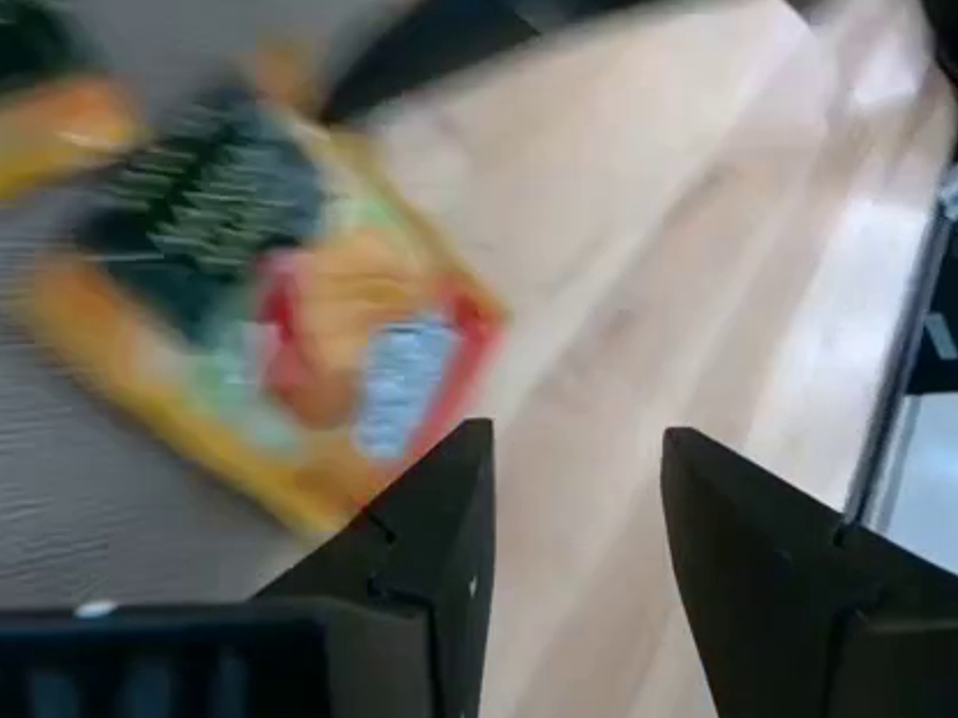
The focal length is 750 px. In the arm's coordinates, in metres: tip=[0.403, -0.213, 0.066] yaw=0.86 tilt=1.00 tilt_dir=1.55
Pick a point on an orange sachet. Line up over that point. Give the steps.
Orange sachet: at (275, 308)
Going straight down, the gripper lands at: (385, 463)
Error right in the image ≈ -0.024 m
Error up in the image ≈ 0.025 m
Image right, in the arm's axes = (cos(yaw), sin(yaw)) = (cos(0.86), sin(0.86)) = (0.652, 0.758)
Image up, in the arm's axes = (-sin(yaw), cos(yaw)) = (-0.758, 0.652)
Move = error right * image right + error up * image up = -0.024 * (0.652, 0.758) + 0.025 * (-0.758, 0.652) = (-0.035, -0.002) m
New position = tip + move = (0.403, -0.213) + (-0.035, -0.002) = (0.368, -0.215) m
Distance to move = sqrt((-0.035)^2 + (-0.002)^2) = 0.035 m
Lined up before moving (within 0.02 m)? 0.035 >= 0.02, so no
